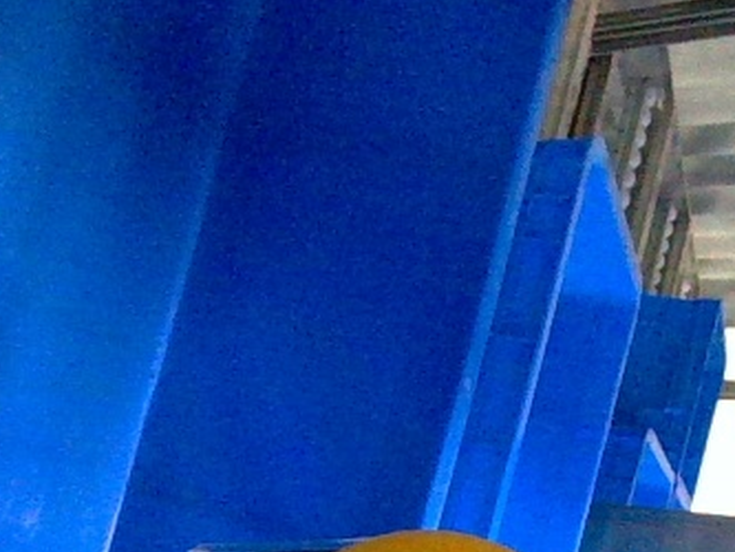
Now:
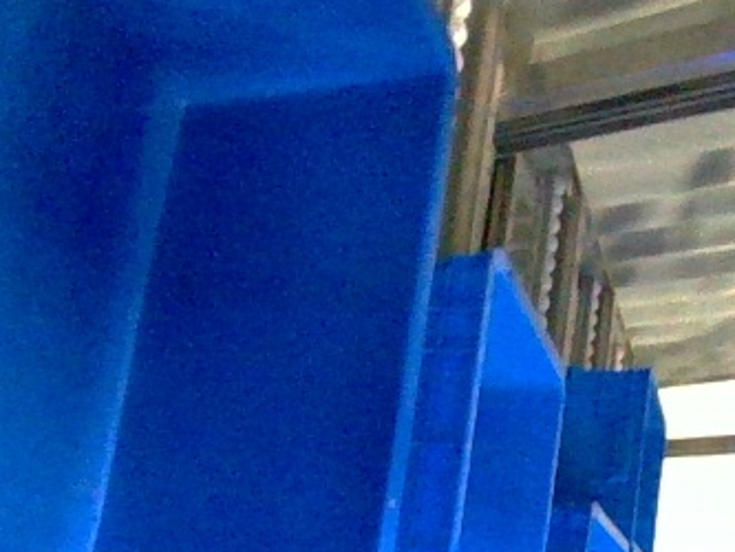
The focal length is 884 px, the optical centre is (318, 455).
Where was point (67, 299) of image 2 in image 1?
[143, 136]
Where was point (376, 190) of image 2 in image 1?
[486, 44]
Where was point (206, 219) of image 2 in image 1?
[296, 65]
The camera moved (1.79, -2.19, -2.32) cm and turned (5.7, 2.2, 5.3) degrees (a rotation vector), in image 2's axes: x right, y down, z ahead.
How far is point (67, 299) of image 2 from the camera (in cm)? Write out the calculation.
Same point in image 1: (143, 136)
Lens distortion: small
Corrected for the turn = (143, 136) rotated by (-5.7, -2.2, -5.3) degrees = (89, 248)
Disparity in y = 248 - 299 = -51 px
Pixels from centre = 248 - 455 = -207 px
Depth = (focal length * move down - pixels from centre * move ahead) / disparity = (884 * (-2.19) - (-207) * (-2.32)) / (-51) = (-1935.96 - 480.24) / (-51) = -2416.2 / (-51) = 47.4 cm
